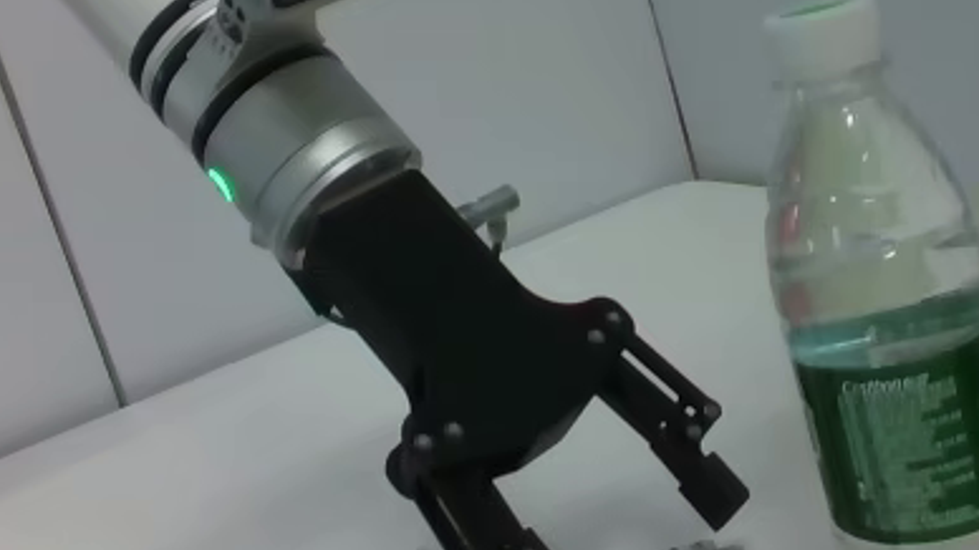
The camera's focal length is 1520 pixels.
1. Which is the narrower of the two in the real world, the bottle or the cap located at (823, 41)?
The cap.
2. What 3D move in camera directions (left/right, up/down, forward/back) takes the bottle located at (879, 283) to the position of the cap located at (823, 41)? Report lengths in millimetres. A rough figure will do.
Left by 16 mm, then up by 64 mm, then back by 5 mm.
